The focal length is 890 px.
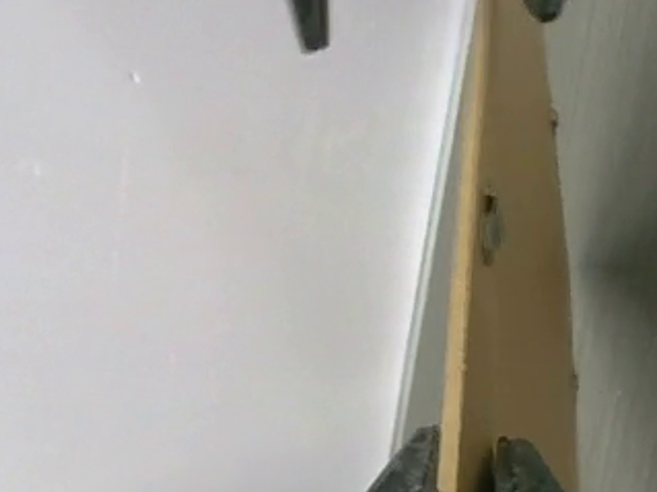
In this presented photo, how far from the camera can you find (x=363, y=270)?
73.2cm

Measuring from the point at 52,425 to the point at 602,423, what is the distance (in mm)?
385

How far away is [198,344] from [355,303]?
0.130 meters

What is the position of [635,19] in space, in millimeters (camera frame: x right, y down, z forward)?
(187, -138, 533)

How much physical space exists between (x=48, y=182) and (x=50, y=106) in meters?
0.048

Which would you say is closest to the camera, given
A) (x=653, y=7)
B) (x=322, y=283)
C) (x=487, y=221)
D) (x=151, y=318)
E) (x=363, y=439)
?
(x=487, y=221)

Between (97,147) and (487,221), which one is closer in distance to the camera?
(487,221)

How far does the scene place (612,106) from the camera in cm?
54.6

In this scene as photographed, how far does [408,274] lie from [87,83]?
286mm

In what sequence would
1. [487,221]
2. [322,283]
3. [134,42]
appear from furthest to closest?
[322,283]
[134,42]
[487,221]

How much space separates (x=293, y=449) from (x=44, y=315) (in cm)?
22.7

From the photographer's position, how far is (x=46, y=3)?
23.54 inches

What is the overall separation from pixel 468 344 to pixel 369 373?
0.629 meters

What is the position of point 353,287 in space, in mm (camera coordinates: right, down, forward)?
(22, 34, 732)

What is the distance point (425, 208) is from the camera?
29.23 inches

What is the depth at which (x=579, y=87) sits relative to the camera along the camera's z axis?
22.59 inches

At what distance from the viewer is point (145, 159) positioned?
0.643 meters

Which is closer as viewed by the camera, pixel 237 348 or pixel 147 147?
pixel 147 147

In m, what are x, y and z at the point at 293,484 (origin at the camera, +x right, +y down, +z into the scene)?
(-0.029, 0.202, 0.753)

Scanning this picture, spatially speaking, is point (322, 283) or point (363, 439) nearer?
point (322, 283)

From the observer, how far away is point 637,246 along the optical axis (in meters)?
0.517

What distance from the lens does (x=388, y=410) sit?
2.539 feet

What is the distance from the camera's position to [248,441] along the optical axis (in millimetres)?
726
